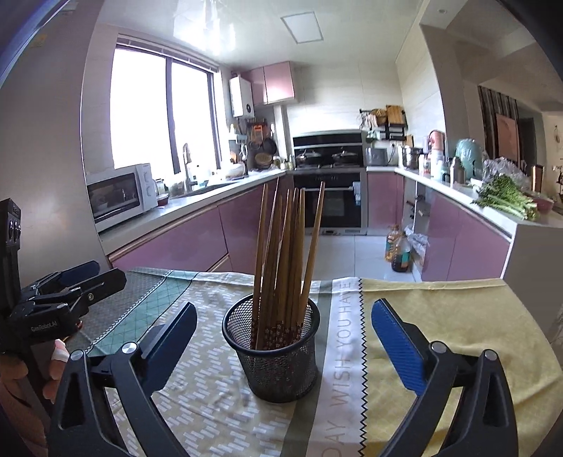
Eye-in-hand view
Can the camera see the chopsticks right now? yep
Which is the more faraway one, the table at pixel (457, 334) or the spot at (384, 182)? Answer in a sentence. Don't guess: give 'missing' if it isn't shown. As for the table at pixel (457, 334) and the spot at (384, 182), the farther away is the spot at (384, 182).
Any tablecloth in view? yep
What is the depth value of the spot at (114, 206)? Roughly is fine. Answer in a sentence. The camera sees the spot at (114, 206) at a depth of 72 cm.
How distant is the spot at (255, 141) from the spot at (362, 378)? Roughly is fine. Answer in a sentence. From the spot at (362, 378) to the spot at (255, 141) it is 285 cm.
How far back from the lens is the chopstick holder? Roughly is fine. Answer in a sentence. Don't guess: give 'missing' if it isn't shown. The chopstick holder lies at roughly 15 cm from the camera.
